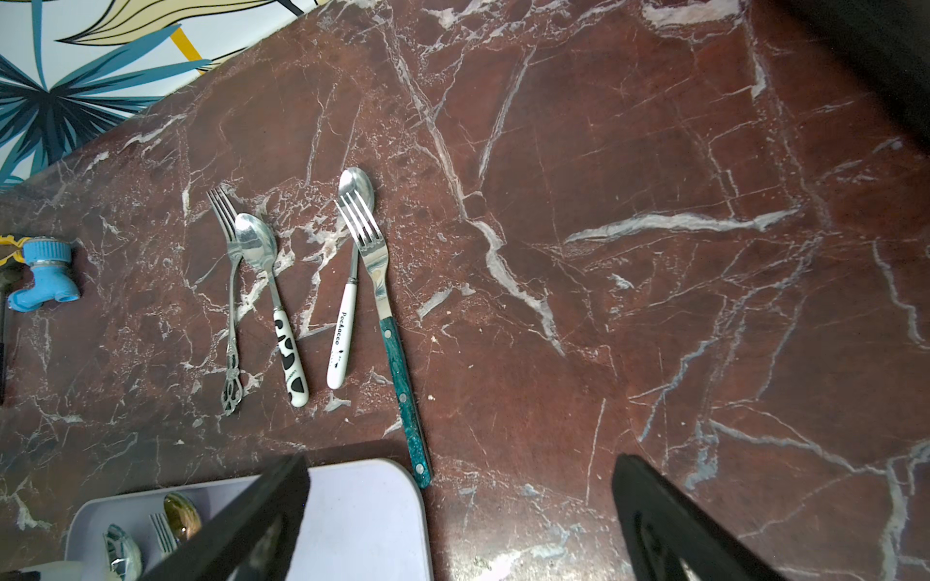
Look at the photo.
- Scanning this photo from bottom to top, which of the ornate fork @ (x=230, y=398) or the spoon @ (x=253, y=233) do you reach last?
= the spoon
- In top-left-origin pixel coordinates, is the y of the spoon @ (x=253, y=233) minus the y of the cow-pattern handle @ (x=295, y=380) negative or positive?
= negative
